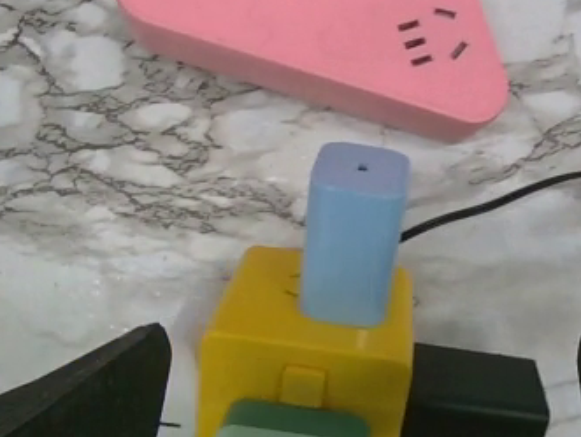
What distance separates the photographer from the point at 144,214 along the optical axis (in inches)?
11.00

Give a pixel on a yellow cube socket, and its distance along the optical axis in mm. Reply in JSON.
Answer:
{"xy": [306, 353], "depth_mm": 190}

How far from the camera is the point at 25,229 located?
0.284m

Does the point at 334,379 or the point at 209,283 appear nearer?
the point at 334,379

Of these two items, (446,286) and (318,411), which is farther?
(446,286)

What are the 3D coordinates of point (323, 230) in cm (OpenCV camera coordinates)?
(1.0, 0.3, 19.0)

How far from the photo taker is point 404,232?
0.268 m

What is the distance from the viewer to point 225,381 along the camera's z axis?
0.644 ft

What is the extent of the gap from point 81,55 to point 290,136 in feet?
0.280

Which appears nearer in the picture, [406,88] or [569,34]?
[406,88]

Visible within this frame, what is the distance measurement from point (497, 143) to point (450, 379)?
0.100 metres

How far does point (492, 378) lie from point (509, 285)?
0.055 metres

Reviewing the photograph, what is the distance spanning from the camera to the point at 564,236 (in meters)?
0.262

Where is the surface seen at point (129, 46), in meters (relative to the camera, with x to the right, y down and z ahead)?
(-0.061, -0.066, 0.281)

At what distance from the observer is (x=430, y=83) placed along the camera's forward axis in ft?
0.769

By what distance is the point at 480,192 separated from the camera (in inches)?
10.47

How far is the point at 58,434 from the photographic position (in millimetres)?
107

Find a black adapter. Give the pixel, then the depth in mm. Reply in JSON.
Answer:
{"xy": [469, 415], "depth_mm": 207}

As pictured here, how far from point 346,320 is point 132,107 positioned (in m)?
0.133
